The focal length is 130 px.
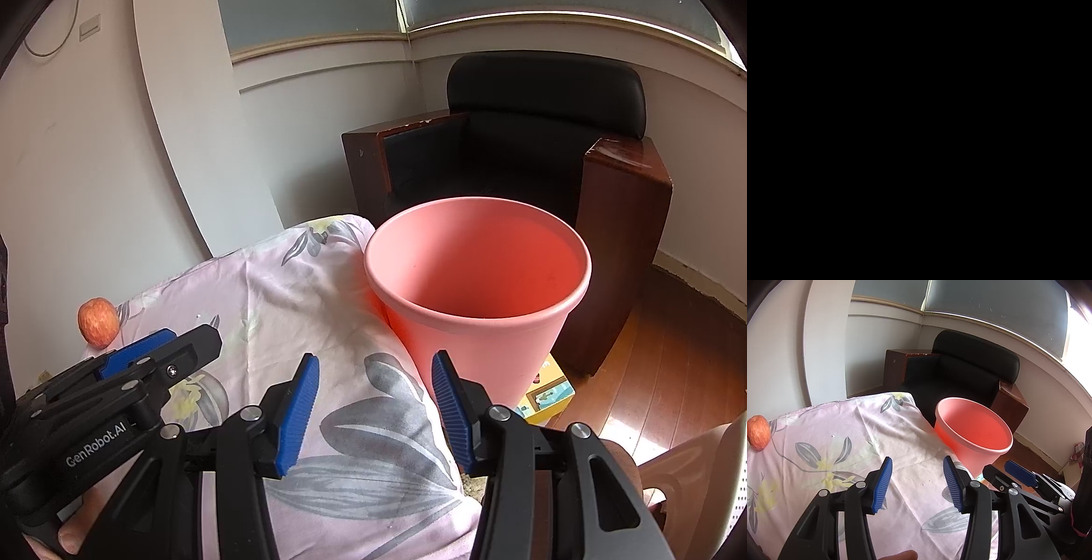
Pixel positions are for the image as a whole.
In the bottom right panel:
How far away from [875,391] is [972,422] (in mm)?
1117

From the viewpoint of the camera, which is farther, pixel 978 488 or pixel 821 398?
pixel 821 398

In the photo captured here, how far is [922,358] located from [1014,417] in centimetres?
69.9

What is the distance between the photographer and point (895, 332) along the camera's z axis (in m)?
1.086

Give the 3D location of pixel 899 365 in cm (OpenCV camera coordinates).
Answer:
(-11.5, -37.6, 76.6)

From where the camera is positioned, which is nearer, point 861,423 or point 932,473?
point 932,473

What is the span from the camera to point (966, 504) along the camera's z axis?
0.214 ft

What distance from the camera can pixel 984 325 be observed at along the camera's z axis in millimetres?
842

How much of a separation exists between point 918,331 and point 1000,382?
1.172m

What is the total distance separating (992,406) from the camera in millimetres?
560

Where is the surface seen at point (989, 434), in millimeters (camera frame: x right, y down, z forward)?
(233, 28, 386)

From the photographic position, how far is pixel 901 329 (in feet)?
3.647

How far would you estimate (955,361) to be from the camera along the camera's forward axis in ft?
3.297

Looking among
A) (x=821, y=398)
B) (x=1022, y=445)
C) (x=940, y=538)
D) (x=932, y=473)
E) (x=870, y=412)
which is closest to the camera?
(x=940, y=538)

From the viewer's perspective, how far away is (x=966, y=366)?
3.179 ft

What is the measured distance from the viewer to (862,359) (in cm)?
101.2

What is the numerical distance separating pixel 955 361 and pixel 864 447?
1058 millimetres
